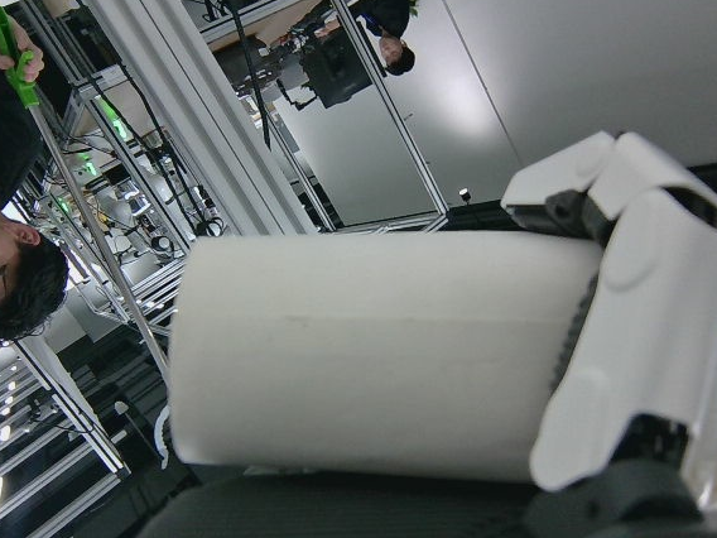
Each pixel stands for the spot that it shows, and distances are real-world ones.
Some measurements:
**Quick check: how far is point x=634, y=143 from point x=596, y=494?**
5.7 centimeters

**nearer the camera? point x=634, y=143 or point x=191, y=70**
Point x=634, y=143

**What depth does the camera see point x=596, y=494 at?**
7.3 centimeters

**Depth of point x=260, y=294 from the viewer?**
11.5 centimeters

